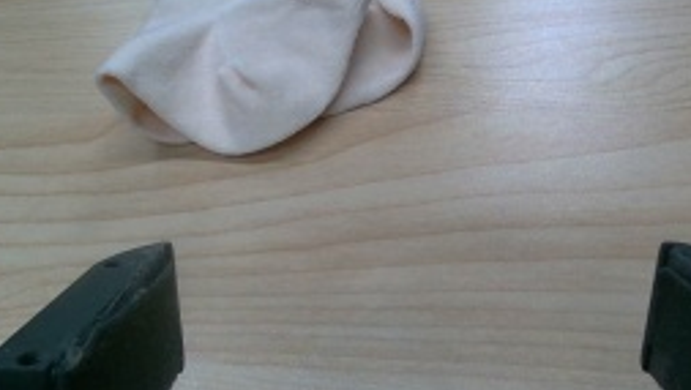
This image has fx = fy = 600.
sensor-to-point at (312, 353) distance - 5in.
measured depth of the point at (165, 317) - 4in.
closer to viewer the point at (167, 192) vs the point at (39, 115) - The point at (167, 192).
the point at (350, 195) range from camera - 6in.
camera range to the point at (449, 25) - 8in.
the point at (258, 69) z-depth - 7in.
